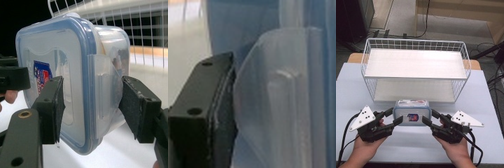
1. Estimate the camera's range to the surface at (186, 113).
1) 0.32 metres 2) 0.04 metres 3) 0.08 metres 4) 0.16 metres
3
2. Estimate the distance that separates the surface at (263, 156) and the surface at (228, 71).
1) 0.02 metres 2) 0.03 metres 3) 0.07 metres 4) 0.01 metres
2
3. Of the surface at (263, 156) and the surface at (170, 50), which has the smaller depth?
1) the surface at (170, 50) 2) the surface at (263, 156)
2
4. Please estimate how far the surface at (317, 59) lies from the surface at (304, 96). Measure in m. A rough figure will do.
0.01 metres
